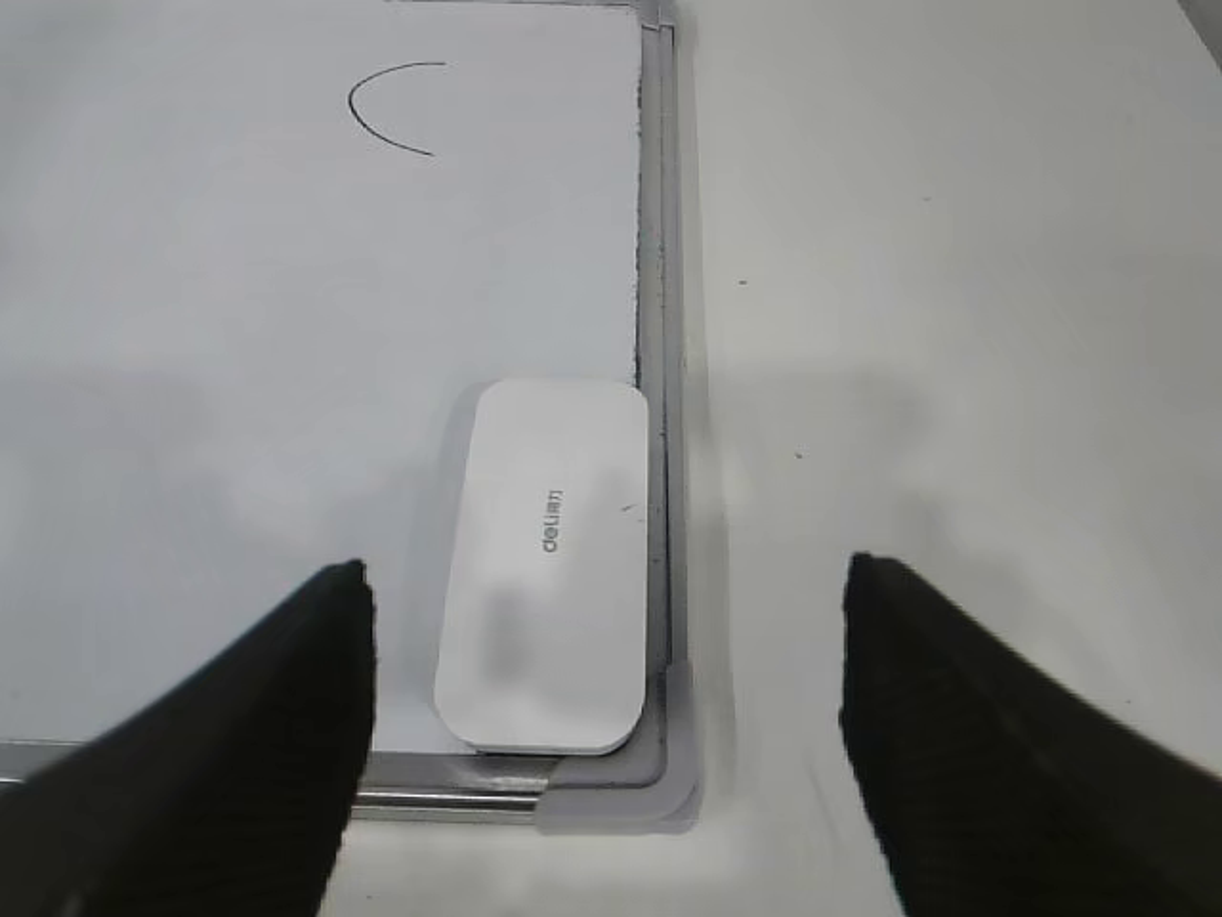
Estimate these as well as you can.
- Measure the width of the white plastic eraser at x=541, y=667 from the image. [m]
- 0.060 meters.
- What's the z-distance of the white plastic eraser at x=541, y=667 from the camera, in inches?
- 10.6 inches.
